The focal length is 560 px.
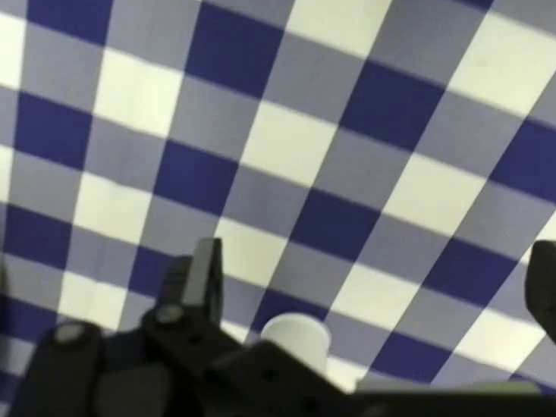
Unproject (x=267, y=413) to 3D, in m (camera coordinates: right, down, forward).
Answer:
(-0.002, 0.031, 0.084)

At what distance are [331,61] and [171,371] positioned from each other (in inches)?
8.20

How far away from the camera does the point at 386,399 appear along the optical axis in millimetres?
95

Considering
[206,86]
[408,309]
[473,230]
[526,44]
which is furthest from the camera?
[408,309]

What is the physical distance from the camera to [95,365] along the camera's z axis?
100 millimetres

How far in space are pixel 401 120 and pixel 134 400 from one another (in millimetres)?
220

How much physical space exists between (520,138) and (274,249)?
0.152m

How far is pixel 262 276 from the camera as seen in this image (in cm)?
35.6

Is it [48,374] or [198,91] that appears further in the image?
[198,91]

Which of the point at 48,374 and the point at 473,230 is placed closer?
the point at 48,374

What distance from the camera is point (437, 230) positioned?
32.5 cm

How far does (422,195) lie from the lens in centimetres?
31.5

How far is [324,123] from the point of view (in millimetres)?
299

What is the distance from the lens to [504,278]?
1.105 feet

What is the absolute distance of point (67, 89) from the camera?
30.5cm

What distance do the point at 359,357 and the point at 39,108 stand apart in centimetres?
25.8

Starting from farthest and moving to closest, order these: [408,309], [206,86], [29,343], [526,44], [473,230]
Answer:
1. [29,343]
2. [408,309]
3. [473,230]
4. [206,86]
5. [526,44]

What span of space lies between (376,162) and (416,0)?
0.285 feet

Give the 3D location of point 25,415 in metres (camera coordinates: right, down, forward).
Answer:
(-0.040, 0.032, 0.087)

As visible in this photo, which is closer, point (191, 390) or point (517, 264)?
point (191, 390)

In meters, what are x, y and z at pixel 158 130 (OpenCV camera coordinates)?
(-0.068, -0.044, 0.312)

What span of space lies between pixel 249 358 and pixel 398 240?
9.79 inches

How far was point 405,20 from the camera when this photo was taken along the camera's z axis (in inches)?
10.52
